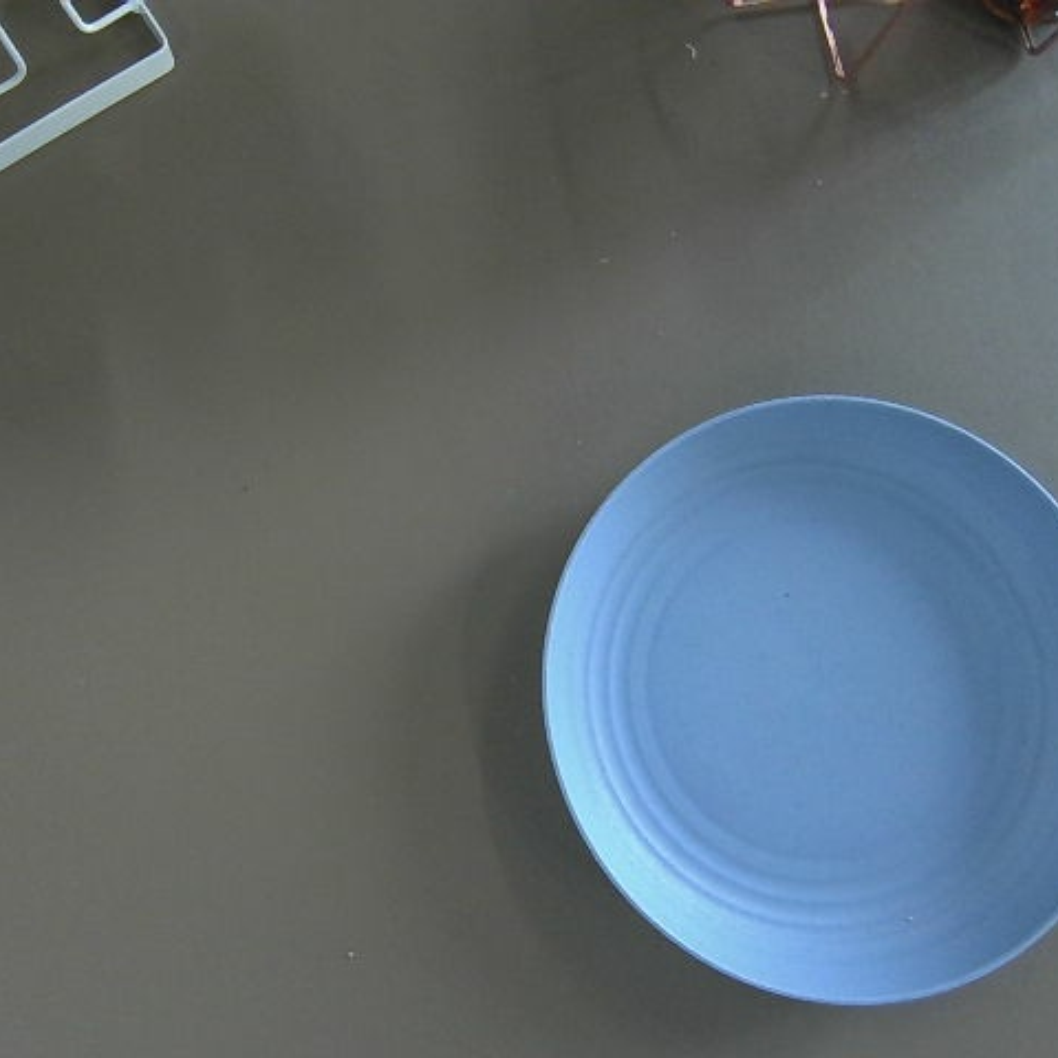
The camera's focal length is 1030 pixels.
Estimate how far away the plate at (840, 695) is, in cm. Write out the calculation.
Real size ≈ 22.7 cm
Opposite edges: (833, 395), (833, 1003)
Apparent size = 1003 - 395 = 608 px
Depth = focal length · real size / apparent size = 1030 · 22.7 / 608 = 38.5 cm
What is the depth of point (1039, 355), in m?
0.434
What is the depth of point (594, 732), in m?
0.397
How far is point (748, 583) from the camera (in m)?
0.414
